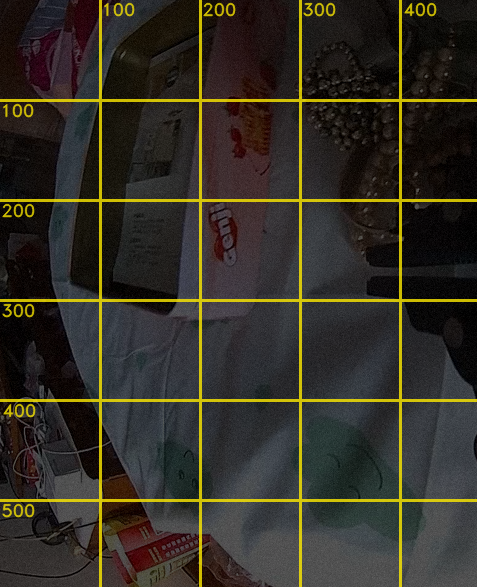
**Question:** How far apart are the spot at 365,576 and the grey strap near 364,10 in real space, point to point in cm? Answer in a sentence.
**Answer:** distance from the spot at 365,576 to the grey strap near 364,10 is roughly 27.0 cm

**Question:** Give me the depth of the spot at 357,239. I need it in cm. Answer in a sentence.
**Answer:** In camera coordinates, the spot at 357,239 has a depth of 15.0 cm.

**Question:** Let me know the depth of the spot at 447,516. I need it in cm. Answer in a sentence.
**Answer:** The spot at 447,516 has a depth from the camera of 10.9 cm.

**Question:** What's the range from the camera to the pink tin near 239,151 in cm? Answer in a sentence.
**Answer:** The distance from the camera to the pink tin near 239,151 is 17.6 cm.

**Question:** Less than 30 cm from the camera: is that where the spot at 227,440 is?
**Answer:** yes

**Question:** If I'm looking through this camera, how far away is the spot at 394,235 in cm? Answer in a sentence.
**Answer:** From the lens, the spot at 394,235 is about 13.5 cm away.

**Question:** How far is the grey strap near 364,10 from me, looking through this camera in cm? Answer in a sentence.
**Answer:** The z-distance from the camera to the grey strap near 364,10 is 13.5 cm.

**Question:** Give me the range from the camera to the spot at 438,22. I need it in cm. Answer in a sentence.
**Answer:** The range from the camera to the spot at 438,22 is 11.2 cm.

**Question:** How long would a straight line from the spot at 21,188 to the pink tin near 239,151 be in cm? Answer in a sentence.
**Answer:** The distance separating the spot at 21,188 and the pink tin near 239,151 is roughly 426.3 cm.

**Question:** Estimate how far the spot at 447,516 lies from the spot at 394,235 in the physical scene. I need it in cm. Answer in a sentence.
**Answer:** In the real scene, the spot at 394,235 and the spot at 447,516 are separated by 11.3 cm, point to point.

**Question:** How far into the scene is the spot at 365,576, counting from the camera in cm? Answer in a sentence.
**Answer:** From where the picture was taken, the spot at 365,576 is about 13.4 cm away.

